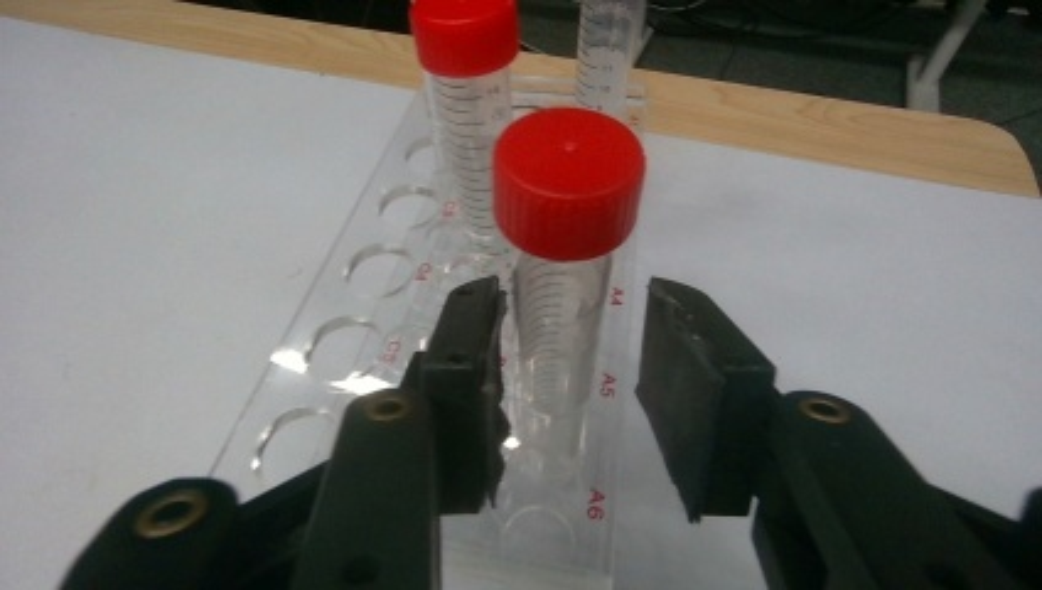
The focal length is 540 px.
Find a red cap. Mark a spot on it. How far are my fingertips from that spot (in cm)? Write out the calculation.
Where the fingertips would meet: pixel (562, 325), depth ≈ 11.2 cm
Red cap: pixel (568, 153), depth ≈ 7.0 cm
Ahead = object depth − fingertip depth = 7.0 − 11.2 = -4.2 cm
Right of the fingertips ≈ -0.2 cm
Down from the fingertips ≈ -2.5 cm
Straight-line distance = √(ahead² + right² + down²) = √((-4.2)² + (-0.2)² + (-2.5)²) = 4.9 cm
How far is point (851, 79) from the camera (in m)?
1.406
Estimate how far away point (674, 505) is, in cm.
16.9
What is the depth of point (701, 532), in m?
0.164
